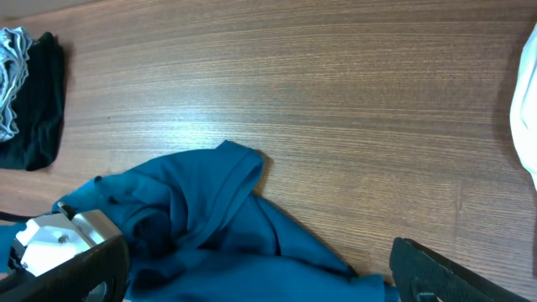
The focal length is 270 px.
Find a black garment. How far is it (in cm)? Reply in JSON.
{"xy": [28, 152], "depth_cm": 47.4}
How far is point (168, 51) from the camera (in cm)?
42.9
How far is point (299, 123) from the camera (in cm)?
33.6
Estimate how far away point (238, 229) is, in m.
0.329
